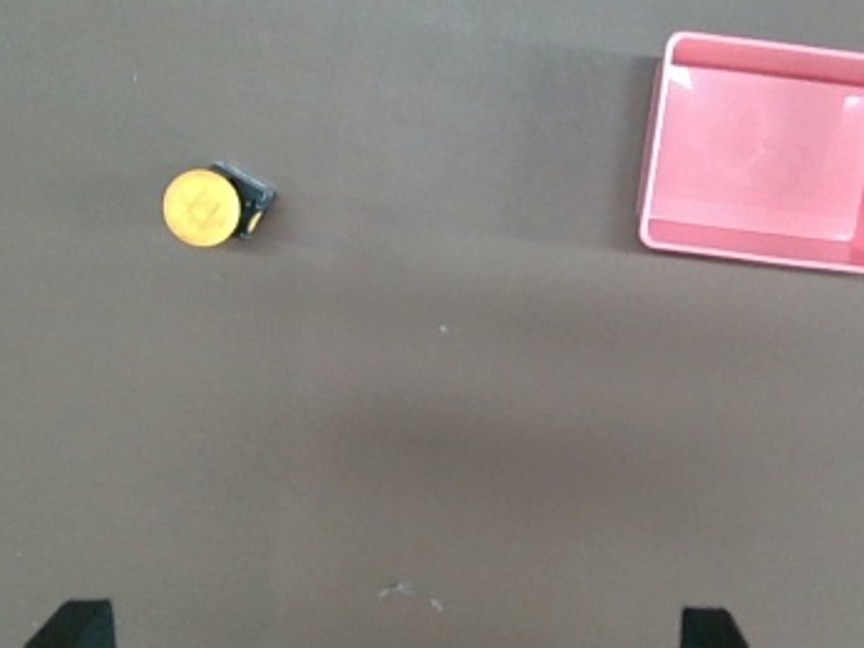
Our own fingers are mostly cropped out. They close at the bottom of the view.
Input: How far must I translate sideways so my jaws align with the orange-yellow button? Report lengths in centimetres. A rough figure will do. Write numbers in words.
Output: Left twelve centimetres
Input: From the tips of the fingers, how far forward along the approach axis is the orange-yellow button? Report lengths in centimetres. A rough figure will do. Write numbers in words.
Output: Thirty-three centimetres
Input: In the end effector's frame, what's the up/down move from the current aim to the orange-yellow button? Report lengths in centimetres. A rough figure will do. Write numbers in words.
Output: Up six centimetres
